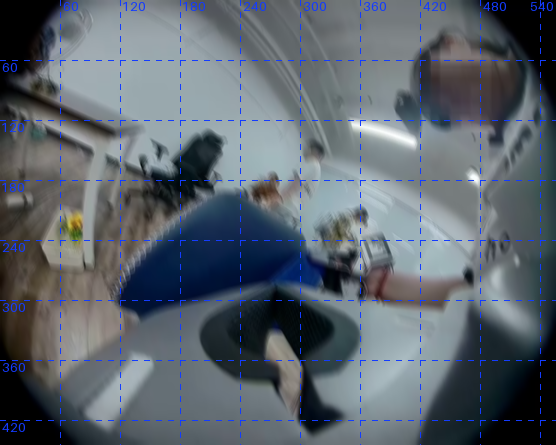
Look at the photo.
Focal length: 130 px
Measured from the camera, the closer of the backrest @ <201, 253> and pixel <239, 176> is the backrest @ <201, 253>.
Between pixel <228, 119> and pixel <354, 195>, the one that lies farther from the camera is pixel <354, 195>.
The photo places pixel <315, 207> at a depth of 330 cm.
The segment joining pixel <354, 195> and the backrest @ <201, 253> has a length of 343 cm.
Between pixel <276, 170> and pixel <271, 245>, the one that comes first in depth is pixel <271, 245>.
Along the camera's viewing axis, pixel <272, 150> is 281 cm out.
